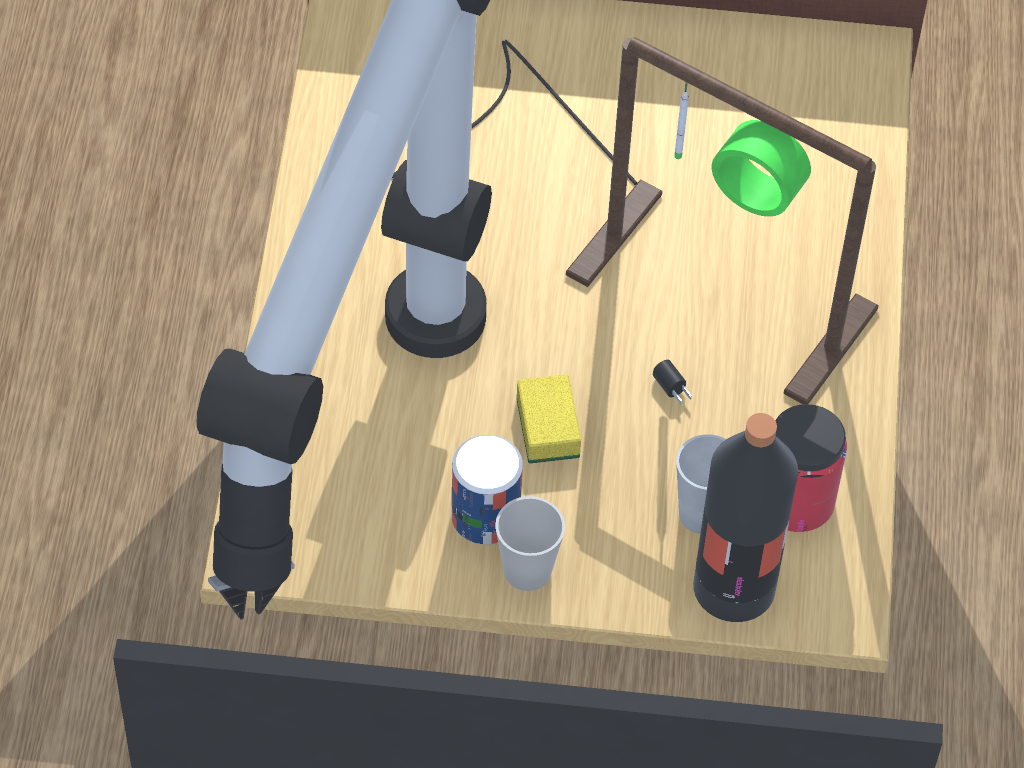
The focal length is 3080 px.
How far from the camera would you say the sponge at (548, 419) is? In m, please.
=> about 3.35 m
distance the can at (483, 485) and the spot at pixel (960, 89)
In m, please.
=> about 1.71 m
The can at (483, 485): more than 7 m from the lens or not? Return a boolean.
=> false
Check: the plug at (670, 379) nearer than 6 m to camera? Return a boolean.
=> true
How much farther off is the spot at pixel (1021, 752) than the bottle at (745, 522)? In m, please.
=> about 0.95 m
